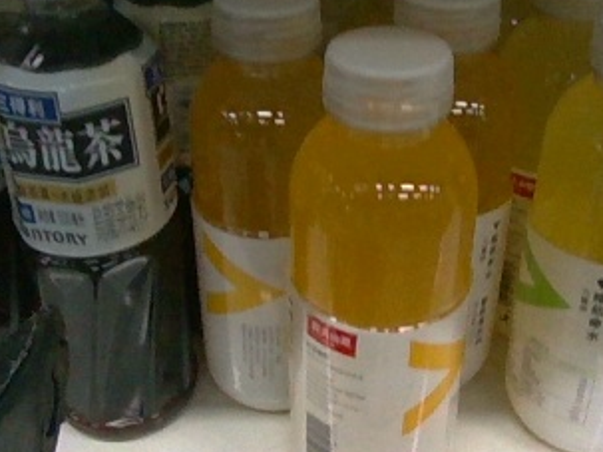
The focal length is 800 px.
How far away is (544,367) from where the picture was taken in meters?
0.320

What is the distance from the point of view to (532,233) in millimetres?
303

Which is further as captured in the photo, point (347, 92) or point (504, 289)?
point (504, 289)

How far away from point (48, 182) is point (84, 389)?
0.097 metres

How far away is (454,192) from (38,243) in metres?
0.151

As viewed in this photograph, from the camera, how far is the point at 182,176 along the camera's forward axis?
12.70 inches

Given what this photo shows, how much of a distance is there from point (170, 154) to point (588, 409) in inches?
7.56

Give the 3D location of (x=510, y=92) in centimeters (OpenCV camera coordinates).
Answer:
(8.2, -5.2, 30.4)

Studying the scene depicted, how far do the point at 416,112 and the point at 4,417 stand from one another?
17.4cm

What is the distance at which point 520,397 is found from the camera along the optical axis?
13.42 inches

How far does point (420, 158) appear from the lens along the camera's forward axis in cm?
24.4

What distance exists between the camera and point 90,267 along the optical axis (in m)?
0.297

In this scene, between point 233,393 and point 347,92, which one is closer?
point 347,92

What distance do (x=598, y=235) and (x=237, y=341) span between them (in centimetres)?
14.8

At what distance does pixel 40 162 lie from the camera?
0.890 feet

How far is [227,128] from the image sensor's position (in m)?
0.286

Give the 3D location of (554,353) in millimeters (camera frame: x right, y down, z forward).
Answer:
(99, 49, 313)

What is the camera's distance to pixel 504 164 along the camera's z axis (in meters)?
0.307

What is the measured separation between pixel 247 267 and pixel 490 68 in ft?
0.394

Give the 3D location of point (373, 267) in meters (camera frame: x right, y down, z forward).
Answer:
(0.023, 0.013, 0.252)

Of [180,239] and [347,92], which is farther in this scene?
[180,239]
